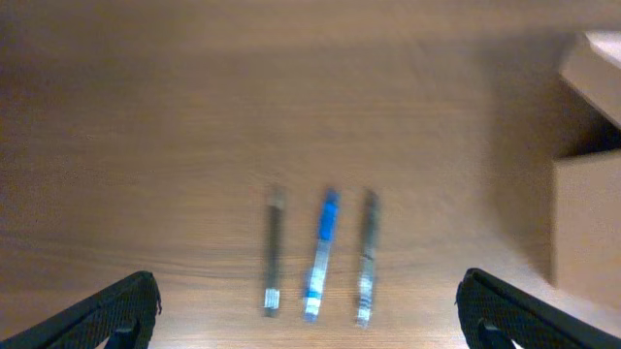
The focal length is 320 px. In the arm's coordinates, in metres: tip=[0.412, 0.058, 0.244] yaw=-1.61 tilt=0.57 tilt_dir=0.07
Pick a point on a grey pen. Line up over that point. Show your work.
Grey pen: at (277, 200)
Where the gripper would land: (325, 230)
Gap right in the picture ~ -0.055 m
Gap up in the picture ~ 0.034 m
Picture right, in the arm's axes = (cos(yaw), sin(yaw)) = (cos(-1.61), sin(-1.61)) = (-0.039, -0.999)
Picture up, in the arm's axes = (-sin(yaw), cos(yaw)) = (0.999, -0.039)
Move = gap right * picture right + gap up * picture up = -0.055 * (-0.039, -0.999) + 0.034 * (0.999, -0.039) = (0.036, 0.054) m
New position = tip + move = (0.412, 0.058) + (0.036, 0.054) = (0.448, 0.112) m
Distance to move = sqrt(0.036**2 + 0.054**2) = 0.065 m
Lined up already (within 0.02 m)? 0.065 >= 0.02, so no
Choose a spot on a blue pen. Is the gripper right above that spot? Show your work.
Blue pen: at (313, 295)
Where the gripper would land: (325, 230)
Gap right in the picture ~ -0.012 m
Gap up in the picture ~ -0.070 m
Picture right, in the arm's axes = (cos(yaw), sin(yaw)) = (cos(-1.61), sin(-1.61)) = (-0.039, -0.999)
Picture up, in the arm's axes = (-sin(yaw), cos(yaw)) = (0.999, -0.039)
Move = gap right * picture right + gap up * picture up = -0.012 * (-0.039, -0.999) + (-0.070) * (0.999, -0.039) = (-0.069, 0.015) m
New position = tip + move = (0.412, 0.058) + (-0.069, 0.015) = (0.343, 0.073) m
Distance to move = sqrt((-0.069)**2 + 0.015**2) = 0.071 m
Lined up (within 0.02 m)? 0.071 >= 0.02, so no
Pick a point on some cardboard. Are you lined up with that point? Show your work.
Cardboard: at (587, 173)
Where the gripper would land: (325, 230)
Gap right in the picture ~ 0.245 m
Gap up in the picture ~ 0.060 m
Picture right, in the arm's axes = (cos(yaw), sin(yaw)) = (cos(-1.61), sin(-1.61)) = (-0.039, -0.999)
Picture up, in the arm's axes = (-sin(yaw), cos(yaw)) = (0.999, -0.039)
Move = gap right * picture right + gap up * picture up = 0.245 * (-0.039, -0.999) + 0.060 * (0.999, -0.039) = (0.050, -0.247) m
New position = tip + move = (0.412, 0.058) + (0.050, -0.247) = (0.462, -0.189) m
Distance to move = sqrt(0.050**2 + (-0.247)**2) = 0.252 m
Lined up (within 0.02 m)? 0.252 >= 0.02, so no
